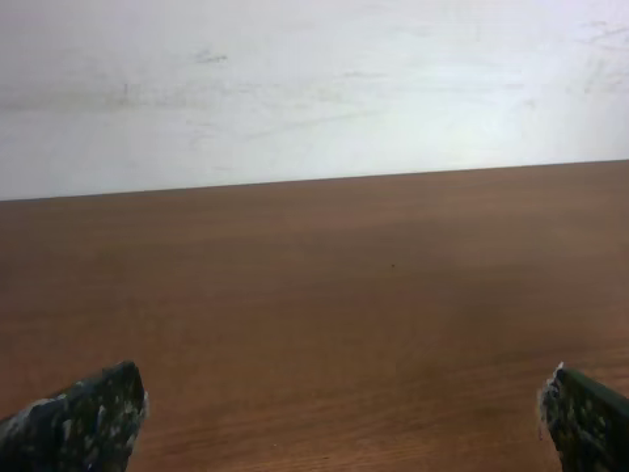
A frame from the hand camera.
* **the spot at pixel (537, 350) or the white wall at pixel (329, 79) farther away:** white wall at pixel (329, 79)
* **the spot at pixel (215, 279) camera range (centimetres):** 42.1
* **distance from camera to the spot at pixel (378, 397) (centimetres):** 28.8
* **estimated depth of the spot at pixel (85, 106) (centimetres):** 55.8
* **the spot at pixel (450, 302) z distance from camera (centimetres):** 36.8
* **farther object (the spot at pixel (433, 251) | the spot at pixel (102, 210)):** spot at pixel (102, 210)
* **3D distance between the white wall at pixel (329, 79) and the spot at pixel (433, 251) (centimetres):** 27.5
